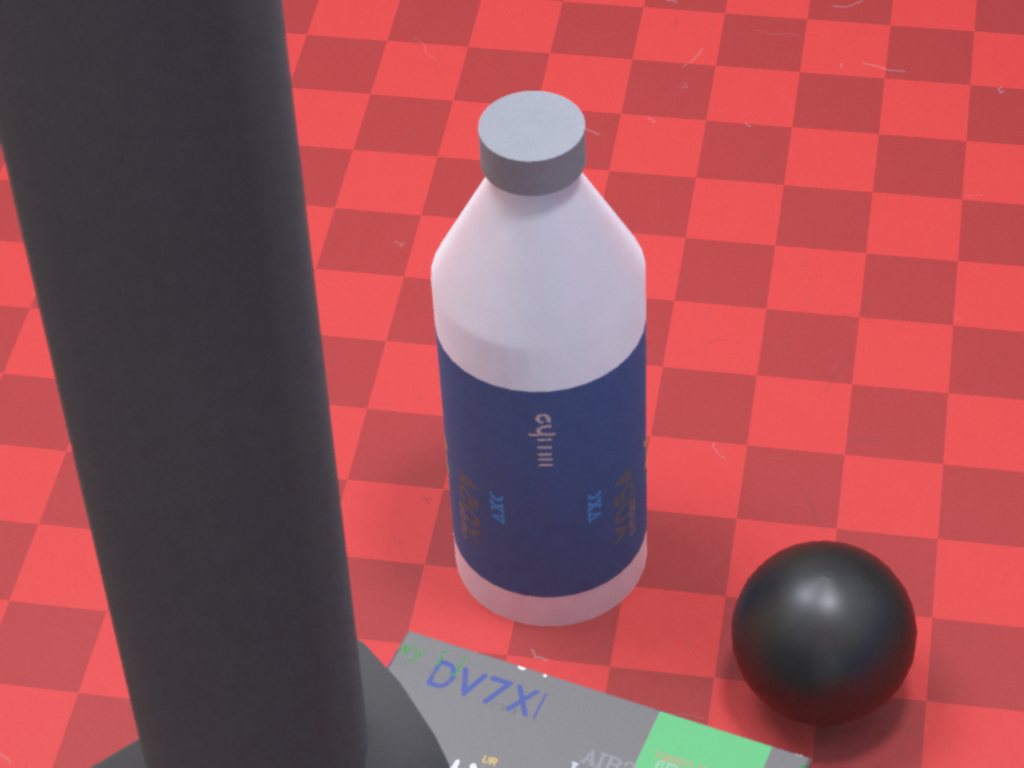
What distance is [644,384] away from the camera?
0.79 m

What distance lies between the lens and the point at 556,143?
0.72m

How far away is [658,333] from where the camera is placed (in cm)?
92.4

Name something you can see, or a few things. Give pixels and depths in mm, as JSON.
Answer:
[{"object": "bottle", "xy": [543, 375], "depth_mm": 750}]

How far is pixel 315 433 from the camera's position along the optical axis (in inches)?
18.97

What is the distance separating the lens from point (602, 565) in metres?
0.82

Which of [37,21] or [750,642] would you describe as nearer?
[37,21]

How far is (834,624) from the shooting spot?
2.512ft

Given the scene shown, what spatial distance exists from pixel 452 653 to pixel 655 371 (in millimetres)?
210

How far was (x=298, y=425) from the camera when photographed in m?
0.47

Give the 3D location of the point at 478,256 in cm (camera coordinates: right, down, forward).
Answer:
(-1.0, -3.7, 74.0)

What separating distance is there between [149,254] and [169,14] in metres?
0.05

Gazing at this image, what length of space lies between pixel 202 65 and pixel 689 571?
0.47m

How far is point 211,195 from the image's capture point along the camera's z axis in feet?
1.38

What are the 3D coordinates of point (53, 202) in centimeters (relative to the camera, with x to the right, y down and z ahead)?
(-7.5, -3.0, 42.1)

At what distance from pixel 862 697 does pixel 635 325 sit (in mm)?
131

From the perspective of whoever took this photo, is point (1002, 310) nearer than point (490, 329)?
No

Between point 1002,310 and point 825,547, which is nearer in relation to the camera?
point 825,547
